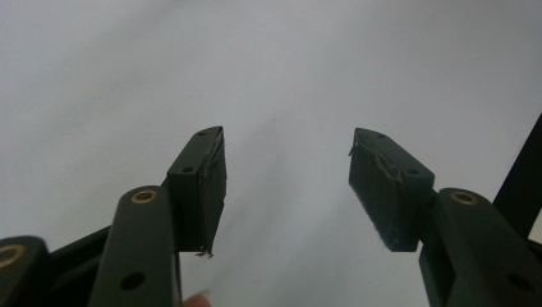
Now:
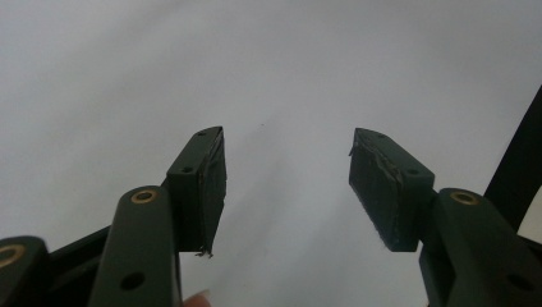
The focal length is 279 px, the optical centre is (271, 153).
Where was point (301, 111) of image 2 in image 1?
[305, 110]
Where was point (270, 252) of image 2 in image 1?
[274, 252]
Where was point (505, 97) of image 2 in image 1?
[515, 96]
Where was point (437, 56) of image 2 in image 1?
[445, 54]
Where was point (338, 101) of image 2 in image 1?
[343, 99]
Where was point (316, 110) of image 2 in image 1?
[321, 108]
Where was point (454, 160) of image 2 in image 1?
[462, 160]
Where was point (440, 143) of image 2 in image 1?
[448, 143]
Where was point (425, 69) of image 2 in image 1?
[432, 67]
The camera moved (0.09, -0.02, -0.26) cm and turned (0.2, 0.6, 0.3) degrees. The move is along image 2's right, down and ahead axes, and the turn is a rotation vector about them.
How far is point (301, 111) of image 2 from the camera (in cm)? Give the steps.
In image 1: (305, 110)
Lens distortion: small
Without the rotation = (305, 110) rotated by (-0.2, -0.6, -0.3) degrees = (302, 111)
Parallax in x = 302 - 301 = 1 px, too small to triangulate
Depth ≈ 18.2 cm
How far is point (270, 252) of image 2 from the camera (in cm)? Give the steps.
In image 1: (274, 252)
Lens distortion: small
Without the rotation = (274, 252) rotated by (-0.2, -0.6, -0.3) degrees = (272, 253)
Parallax in x = 272 - 270 = 2 px, too small to triangulate
Depth ≈ 15.1 cm
